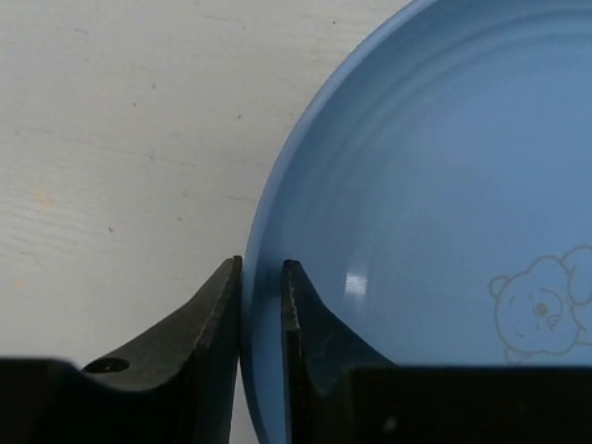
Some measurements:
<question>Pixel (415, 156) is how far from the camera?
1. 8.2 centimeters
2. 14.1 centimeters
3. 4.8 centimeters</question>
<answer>2. 14.1 centimeters</answer>
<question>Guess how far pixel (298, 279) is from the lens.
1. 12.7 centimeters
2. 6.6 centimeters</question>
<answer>1. 12.7 centimeters</answer>
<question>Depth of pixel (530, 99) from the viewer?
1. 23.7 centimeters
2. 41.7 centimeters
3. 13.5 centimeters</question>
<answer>3. 13.5 centimeters</answer>
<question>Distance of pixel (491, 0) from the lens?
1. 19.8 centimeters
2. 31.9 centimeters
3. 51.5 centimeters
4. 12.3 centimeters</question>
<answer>4. 12.3 centimeters</answer>
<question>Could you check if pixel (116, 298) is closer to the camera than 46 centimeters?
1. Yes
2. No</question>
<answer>1. Yes</answer>
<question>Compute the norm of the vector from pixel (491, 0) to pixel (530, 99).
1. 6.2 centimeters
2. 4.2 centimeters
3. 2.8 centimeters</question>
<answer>3. 2.8 centimeters</answer>
